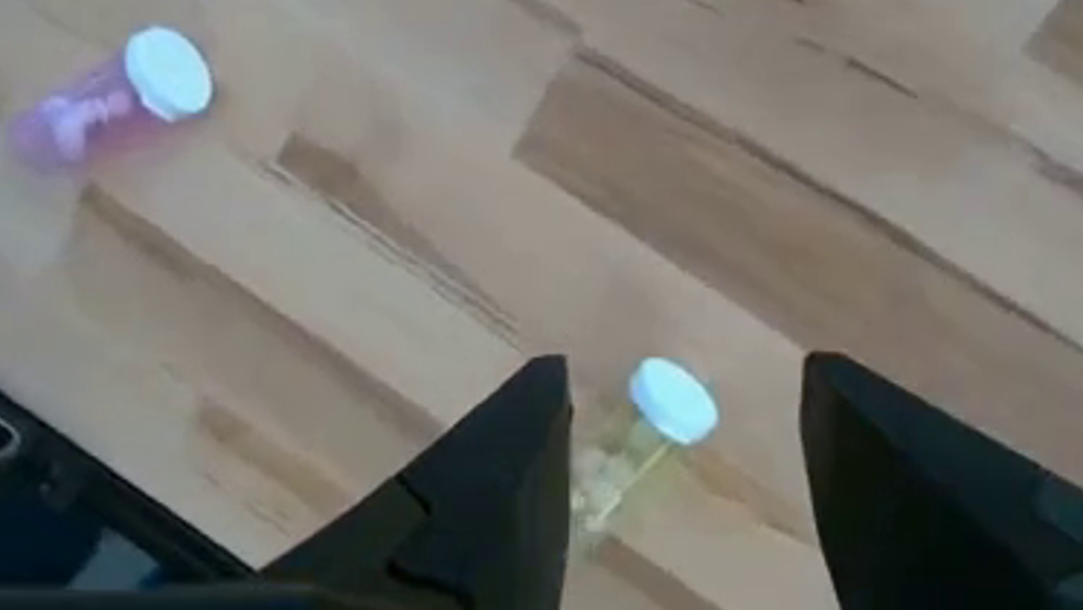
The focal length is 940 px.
[request] What's the range from the camera to the small white-capped bottle @ <672, 416> (inches)?
[reply] Its depth is about 10.2 inches.
[request] What's the actual width across the pink-filled bottle @ <143, 88> (inches)?
[reply] I'd put it at 1.0 inches.
[request] The pink-filled bottle @ <143, 88> is how far from the camera (inches)?
[reply] I'd say 10.7 inches.
